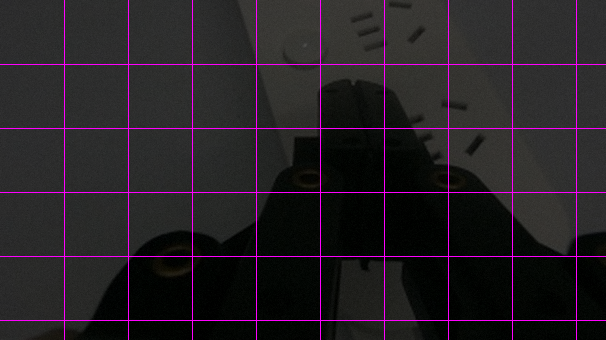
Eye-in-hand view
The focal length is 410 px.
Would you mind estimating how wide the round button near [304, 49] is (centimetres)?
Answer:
1.4 cm
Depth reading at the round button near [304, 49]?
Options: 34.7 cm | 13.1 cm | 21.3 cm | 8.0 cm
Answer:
13.1 cm
